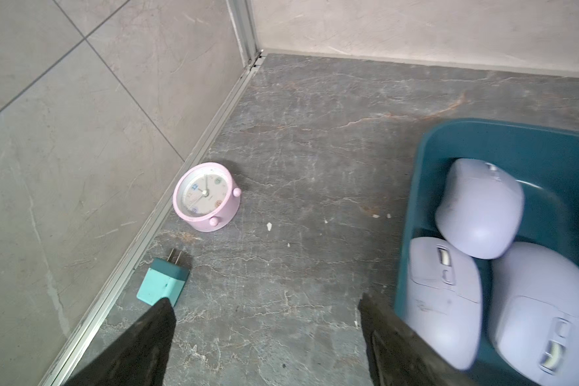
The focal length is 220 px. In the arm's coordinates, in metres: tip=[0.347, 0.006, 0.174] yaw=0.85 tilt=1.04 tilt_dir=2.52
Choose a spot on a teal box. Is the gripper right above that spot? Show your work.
Teal box: pixel (166, 276)
Going straight down, the gripper lands at: (294, 328)
Gap right in the picture ≈ -0.143 m
Gap up in the picture ≈ 0.050 m
Picture right, in the arm's axes = (cos(yaw), sin(yaw)) = (cos(0.85), sin(0.85)) = (0.660, 0.751)
Picture up, in the arm's axes = (-sin(yaw), cos(yaw)) = (-0.751, 0.660)
Move = gap right × picture right + gap up × picture up = -0.143 × (0.660, 0.751) + 0.050 × (-0.751, 0.660) = (-0.132, -0.074) m
Target = tip + move = (0.347, 0.006) + (-0.132, -0.074) = (0.215, -0.068) m
Distance to move = √((-0.132)² + (-0.074)²) = 0.151 m
Lined up (within 0.02 m)? 0.151 ≥ 0.02, so no
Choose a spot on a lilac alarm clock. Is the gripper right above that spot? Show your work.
Lilac alarm clock: pixel (207, 192)
Going straight down, the gripper lands at: (294, 328)
Gap right in the picture ≈ -0.105 m
Gap up in the picture ≈ 0.149 m
Picture right, in the arm's axes = (cos(yaw), sin(yaw)) = (cos(0.85), sin(0.85)) = (0.660, 0.751)
Picture up, in the arm's axes = (-sin(yaw), cos(yaw)) = (-0.751, 0.660)
Move = gap right × picture right + gap up × picture up = -0.105 × (0.660, 0.751) + 0.149 × (-0.751, 0.660) = (-0.181, 0.019) m
Target = tip + move = (0.347, 0.006) + (-0.181, 0.019) = (0.166, 0.025) m
Distance to move = √((-0.181)² + 0.019²) = 0.182 m
Lined up (within 0.02 m)? 0.182 ≥ 0.02, so no
